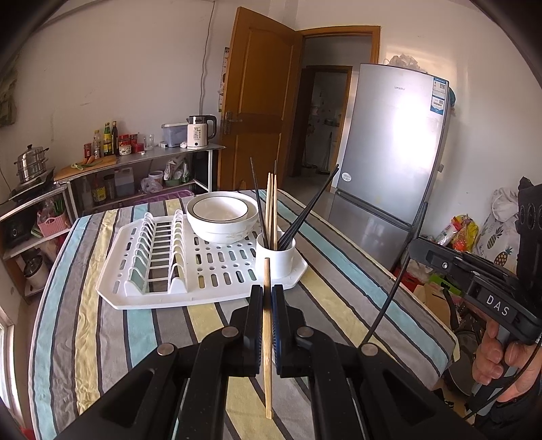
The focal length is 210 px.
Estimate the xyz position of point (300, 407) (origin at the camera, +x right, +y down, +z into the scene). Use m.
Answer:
(0.039, 0.204, 0.186)

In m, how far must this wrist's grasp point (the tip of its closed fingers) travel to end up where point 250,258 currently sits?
0.284

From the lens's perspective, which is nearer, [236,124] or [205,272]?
[205,272]

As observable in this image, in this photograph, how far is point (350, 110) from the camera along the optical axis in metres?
2.343

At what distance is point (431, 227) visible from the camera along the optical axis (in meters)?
1.176

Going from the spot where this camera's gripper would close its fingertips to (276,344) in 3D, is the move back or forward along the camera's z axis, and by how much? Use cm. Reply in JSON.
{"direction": "back", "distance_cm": 5.4}

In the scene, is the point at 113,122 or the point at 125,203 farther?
the point at 125,203

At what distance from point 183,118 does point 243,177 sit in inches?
30.07

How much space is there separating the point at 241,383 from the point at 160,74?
189.0 cm

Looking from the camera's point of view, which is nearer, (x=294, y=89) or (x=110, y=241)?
(x=110, y=241)

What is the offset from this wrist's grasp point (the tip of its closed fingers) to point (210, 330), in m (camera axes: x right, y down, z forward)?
(-0.083, 0.099, 0.140)

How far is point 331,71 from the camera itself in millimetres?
2313

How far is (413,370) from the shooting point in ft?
0.721

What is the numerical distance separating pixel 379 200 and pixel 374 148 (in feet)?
0.888

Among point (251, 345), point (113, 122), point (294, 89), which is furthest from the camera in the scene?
point (294, 89)

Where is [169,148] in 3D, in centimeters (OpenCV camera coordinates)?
(-73.5, -66.4, 132.7)

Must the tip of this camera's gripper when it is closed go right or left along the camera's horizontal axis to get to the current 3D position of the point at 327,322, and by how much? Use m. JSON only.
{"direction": "right", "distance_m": 0.094}

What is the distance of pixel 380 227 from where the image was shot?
0.984 metres

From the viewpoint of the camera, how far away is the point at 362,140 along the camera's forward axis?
2.982 feet

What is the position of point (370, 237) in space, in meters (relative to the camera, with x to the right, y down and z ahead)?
(0.556, 0.002, 1.049)

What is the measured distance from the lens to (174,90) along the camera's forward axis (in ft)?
4.099

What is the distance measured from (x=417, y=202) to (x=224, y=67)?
5.352 ft

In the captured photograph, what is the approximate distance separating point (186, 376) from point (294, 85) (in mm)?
2157

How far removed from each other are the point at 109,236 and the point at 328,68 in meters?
3.351

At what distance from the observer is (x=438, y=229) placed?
1.132 m

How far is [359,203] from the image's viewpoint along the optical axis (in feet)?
3.421

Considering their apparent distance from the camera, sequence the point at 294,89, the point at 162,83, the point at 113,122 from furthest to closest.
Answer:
the point at 294,89 > the point at 162,83 > the point at 113,122
